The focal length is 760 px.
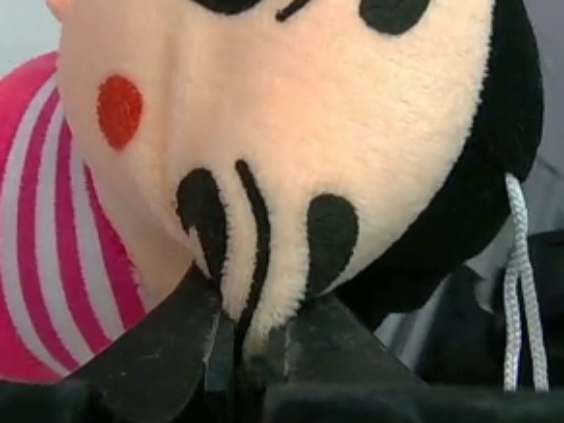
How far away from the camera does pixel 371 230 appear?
0.340 feet

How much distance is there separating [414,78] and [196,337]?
0.046 metres

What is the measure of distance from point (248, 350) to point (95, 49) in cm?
5.4

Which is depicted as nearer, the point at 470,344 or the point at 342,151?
the point at 342,151

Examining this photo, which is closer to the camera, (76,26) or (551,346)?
(76,26)

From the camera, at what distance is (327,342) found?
0.299ft

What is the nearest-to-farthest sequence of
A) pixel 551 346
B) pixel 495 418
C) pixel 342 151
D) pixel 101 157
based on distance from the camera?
1. pixel 495 418
2. pixel 342 151
3. pixel 101 157
4. pixel 551 346

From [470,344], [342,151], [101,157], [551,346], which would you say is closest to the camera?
[342,151]

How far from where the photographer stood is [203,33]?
0.108 m

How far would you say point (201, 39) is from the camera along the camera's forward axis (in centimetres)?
10.8

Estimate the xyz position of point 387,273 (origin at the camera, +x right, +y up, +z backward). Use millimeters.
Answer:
(18, -11, -131)

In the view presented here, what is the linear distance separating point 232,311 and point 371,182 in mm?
26

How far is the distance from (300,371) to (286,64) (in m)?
0.042

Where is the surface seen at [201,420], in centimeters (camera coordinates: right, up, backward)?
(-0.8, -2.0, -7.3)

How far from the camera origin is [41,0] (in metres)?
0.512

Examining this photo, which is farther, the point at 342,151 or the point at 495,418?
the point at 342,151

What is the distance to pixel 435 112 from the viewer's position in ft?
0.345

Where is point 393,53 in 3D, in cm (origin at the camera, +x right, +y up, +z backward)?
(1.5, 2.2, -10.3)

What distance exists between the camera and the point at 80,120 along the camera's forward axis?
122mm

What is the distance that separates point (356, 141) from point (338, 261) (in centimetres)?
1.6

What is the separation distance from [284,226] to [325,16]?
0.030m

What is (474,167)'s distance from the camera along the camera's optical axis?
0.124m

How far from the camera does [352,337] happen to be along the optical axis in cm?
9.3
